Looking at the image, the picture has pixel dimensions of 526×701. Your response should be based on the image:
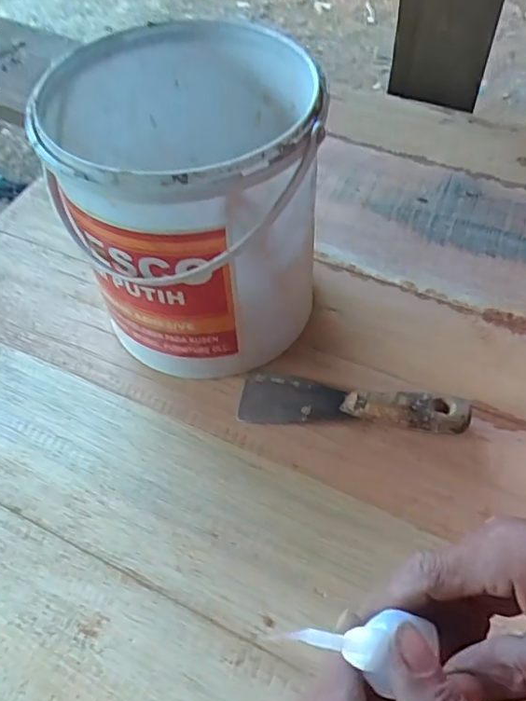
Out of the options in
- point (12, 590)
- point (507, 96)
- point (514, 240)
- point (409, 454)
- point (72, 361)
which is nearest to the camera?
point (12, 590)

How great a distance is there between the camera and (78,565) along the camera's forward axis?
0.380 meters

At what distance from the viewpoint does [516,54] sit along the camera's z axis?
2421 millimetres

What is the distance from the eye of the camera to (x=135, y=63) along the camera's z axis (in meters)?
0.431

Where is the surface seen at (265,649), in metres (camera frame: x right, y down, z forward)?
(0.001, 0.176, 0.344)

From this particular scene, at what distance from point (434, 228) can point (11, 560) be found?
44.8 cm

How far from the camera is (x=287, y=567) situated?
14.72 inches

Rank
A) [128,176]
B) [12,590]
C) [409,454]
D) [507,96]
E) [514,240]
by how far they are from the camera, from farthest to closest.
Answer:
[507,96]
[514,240]
[409,454]
[12,590]
[128,176]

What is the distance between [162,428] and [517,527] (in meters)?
0.260

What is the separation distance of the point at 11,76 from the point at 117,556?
0.694 m

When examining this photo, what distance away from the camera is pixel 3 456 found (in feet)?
1.414

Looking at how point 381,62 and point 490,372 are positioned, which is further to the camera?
point 381,62

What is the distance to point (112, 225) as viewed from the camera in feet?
1.148

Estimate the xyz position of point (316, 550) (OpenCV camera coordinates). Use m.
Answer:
(0.035, 0.129, 0.379)

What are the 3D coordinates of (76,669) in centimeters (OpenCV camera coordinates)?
(-10.9, 18.8, 34.4)

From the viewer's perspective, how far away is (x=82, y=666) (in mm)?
345

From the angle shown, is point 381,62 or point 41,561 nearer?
point 41,561

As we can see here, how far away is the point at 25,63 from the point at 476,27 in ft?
2.012

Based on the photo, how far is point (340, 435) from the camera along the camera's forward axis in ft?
1.403

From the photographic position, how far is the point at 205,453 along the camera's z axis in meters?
0.425

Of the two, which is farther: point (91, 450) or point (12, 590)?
point (91, 450)

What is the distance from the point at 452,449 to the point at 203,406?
185mm

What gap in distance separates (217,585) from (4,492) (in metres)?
0.167
